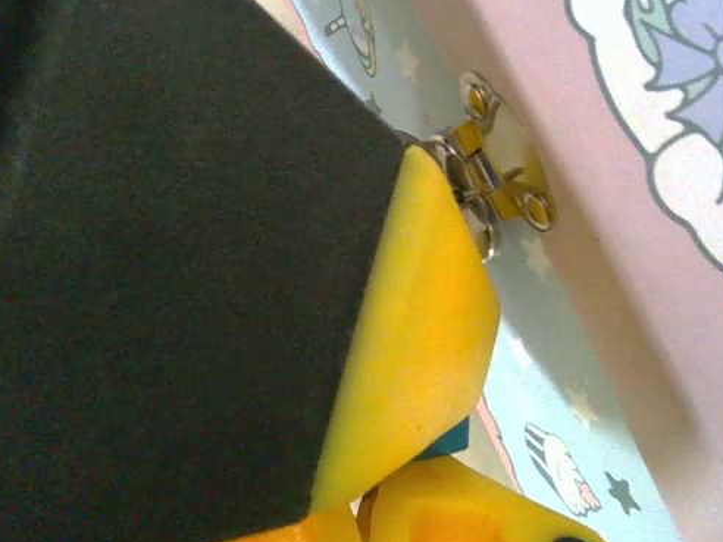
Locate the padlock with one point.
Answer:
(445, 441)

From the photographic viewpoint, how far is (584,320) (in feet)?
0.247

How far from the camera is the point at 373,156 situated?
0.171 feet

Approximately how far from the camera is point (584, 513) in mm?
112

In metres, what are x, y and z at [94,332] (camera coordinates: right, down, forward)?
(-0.019, 0.004, 0.042)

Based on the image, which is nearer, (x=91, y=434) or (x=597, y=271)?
(x=91, y=434)

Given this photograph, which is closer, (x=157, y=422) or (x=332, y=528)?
(x=157, y=422)

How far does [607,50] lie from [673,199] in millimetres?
17

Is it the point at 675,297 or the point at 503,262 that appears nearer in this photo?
the point at 675,297

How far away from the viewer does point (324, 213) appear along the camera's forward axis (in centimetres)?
5.0

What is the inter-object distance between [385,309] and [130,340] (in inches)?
0.85

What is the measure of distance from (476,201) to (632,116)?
0.023m

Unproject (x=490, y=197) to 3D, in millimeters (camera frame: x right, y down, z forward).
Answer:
(17, -10, 78)

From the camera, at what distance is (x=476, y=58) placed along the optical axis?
0.232ft

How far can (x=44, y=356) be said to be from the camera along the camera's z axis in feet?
0.132

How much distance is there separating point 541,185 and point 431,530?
1.77 inches

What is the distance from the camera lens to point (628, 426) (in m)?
0.079

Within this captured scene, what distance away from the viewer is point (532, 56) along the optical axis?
64mm
